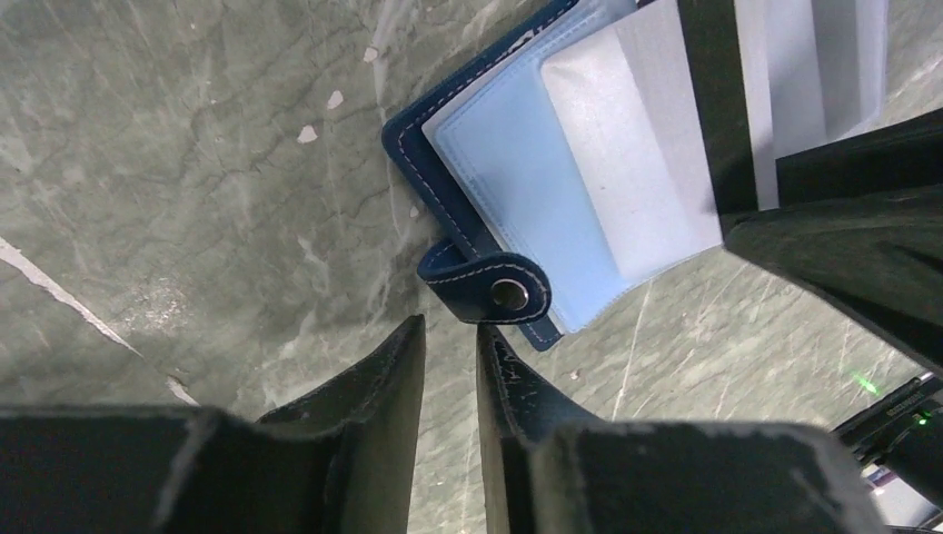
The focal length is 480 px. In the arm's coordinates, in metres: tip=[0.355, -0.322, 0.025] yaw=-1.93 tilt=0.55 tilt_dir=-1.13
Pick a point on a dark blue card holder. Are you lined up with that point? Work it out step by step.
Dark blue card holder: at (486, 280)
Spot straight below the gripper: (438, 307)
Gap right in the image ~ 0.004 m
Gap up in the image ~ 0.025 m
Image right, in the arm's axes = (cos(yaw), sin(yaw)) = (cos(-1.93), sin(-1.93)) = (-0.352, -0.936)
Image up, in the arm's axes = (-sin(yaw), cos(yaw)) = (0.936, -0.352)
Move = gap right * image right + gap up * image up = 0.004 * (-0.352, -0.936) + 0.025 * (0.936, -0.352) = (0.022, -0.013) m
Goal = tip + move = (0.355, -0.322) + (0.022, -0.013) = (0.377, -0.335) m
Length of the move = sqrt(0.022**2 + (-0.013)**2) = 0.026 m
Lined up (within 0.02 m)? 0.026 >= 0.02, so no
